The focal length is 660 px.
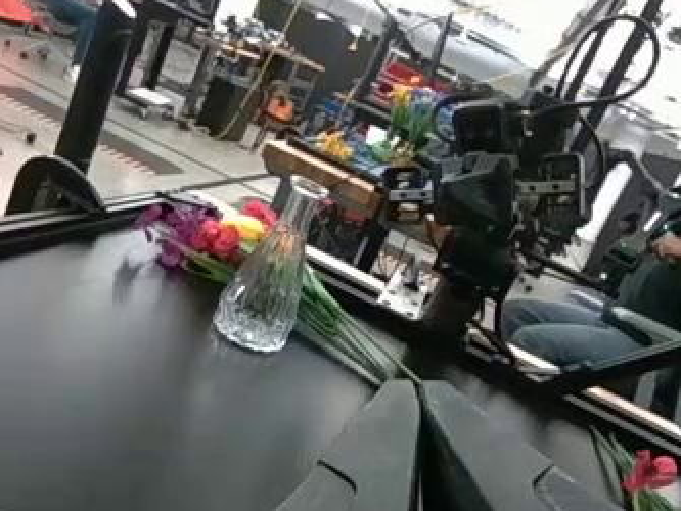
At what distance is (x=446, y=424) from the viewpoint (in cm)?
8.4

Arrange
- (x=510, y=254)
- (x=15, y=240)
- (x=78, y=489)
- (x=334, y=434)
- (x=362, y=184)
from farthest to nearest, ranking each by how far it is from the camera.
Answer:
1. (x=362, y=184)
2. (x=510, y=254)
3. (x=15, y=240)
4. (x=334, y=434)
5. (x=78, y=489)

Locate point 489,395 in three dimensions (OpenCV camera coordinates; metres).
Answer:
(0.154, 0.144, 0.669)

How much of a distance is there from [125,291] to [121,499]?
0.855 ft

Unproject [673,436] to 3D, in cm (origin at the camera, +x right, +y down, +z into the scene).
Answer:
(38.4, 20.8, 73.5)

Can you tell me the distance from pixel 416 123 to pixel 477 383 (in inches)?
62.23

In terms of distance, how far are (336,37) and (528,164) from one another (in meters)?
4.791

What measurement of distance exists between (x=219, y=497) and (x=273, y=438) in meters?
0.081

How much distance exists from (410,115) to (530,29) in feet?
10.419

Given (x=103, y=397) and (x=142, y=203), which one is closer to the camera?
(x=103, y=397)

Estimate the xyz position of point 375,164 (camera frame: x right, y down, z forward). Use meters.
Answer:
(0.112, -0.285, 2.117)

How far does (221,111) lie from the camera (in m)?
5.538

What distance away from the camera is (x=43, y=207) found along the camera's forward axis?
0.666 metres

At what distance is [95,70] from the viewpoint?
8.452ft

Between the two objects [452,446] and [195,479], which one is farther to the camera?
[195,479]

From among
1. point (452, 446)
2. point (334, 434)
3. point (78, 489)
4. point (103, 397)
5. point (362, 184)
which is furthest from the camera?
point (362, 184)

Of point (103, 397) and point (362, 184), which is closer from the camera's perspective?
point (103, 397)

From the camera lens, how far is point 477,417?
8.7 cm

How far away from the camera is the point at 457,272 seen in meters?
0.739

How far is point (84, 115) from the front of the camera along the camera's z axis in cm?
261.1

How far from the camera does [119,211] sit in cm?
70.0

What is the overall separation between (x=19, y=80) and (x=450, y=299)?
499.1cm

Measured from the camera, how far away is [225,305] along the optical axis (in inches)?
22.48
